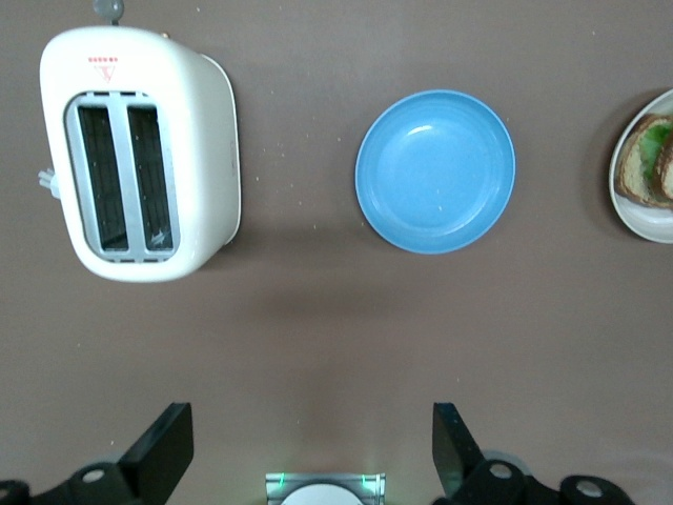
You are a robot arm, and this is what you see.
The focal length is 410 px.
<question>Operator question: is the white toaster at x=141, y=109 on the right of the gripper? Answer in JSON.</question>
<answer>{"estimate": false}</answer>
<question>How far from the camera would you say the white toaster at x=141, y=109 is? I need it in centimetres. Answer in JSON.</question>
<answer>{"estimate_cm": 35.8}</answer>
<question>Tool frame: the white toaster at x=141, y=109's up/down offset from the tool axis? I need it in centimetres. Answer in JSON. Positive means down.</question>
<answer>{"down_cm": -17.4}</answer>
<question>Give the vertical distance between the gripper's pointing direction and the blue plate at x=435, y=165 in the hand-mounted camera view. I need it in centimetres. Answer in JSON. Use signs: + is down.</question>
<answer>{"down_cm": -14.6}</answer>
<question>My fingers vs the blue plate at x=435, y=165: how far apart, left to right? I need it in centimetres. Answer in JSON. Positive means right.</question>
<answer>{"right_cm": 13.1}</answer>
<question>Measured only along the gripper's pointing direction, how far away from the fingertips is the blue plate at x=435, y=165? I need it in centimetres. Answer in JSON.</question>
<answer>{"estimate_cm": 36.6}</answer>
